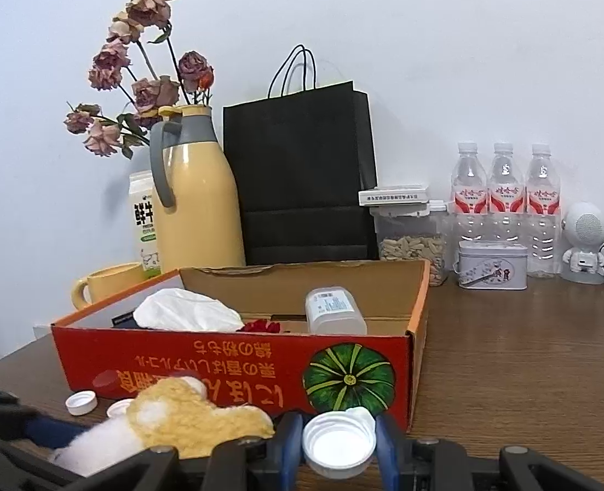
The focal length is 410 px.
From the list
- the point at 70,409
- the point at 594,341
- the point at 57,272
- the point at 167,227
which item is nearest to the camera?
the point at 70,409

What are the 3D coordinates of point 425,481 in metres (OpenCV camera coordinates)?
(0.029, 0.055, 0.082)

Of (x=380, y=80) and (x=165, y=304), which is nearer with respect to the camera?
(x=165, y=304)

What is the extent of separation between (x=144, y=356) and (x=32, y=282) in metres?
1.23

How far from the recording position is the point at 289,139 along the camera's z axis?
66.9 centimetres

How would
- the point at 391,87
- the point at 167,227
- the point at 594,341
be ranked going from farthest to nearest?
the point at 391,87
the point at 167,227
the point at 594,341

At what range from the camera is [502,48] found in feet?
1.98

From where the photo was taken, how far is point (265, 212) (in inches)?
27.55

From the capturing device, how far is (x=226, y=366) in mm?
267

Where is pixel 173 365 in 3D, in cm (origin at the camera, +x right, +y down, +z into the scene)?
(-9.6, 8.5, 28.2)

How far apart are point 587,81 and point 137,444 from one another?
80.1 centimetres

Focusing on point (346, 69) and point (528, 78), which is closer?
point (528, 78)

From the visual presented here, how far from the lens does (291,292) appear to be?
491mm

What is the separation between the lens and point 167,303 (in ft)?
1.20

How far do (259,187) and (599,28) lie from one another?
702 millimetres

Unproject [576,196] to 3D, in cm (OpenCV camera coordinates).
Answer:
(47.2, -10.9, 59.6)

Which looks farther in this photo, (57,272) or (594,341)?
(57,272)

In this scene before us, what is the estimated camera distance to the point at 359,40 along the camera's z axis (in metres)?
0.70

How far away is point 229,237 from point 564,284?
0.53 m

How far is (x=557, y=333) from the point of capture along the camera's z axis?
1.201ft

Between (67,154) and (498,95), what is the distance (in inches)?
42.91

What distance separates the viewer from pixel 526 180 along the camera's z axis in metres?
0.61

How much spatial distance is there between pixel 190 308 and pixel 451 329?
273 mm
